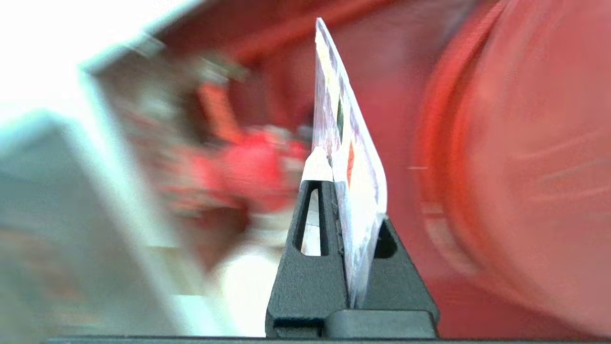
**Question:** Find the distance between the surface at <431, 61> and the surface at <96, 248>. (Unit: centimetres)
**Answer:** 59.0 centimetres.

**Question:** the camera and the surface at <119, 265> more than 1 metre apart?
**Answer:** No.

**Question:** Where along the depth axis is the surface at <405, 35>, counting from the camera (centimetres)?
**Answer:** 37.5 centimetres.

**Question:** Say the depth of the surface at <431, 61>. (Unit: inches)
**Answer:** 14.7 inches.

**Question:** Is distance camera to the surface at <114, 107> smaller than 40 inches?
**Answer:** Yes.

